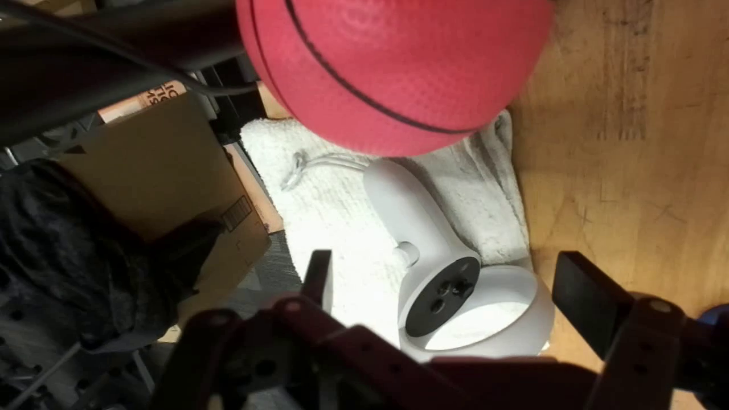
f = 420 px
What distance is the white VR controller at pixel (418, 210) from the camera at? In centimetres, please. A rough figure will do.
25 cm from the camera.
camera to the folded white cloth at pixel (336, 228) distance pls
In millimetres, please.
306 mm or so.
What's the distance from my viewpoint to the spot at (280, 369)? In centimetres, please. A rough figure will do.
12 cm or so.
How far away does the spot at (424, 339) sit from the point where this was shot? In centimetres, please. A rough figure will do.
It's 27 cm away.
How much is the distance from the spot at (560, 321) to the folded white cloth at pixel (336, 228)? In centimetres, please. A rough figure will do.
~17 cm
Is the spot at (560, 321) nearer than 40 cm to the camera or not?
Yes.
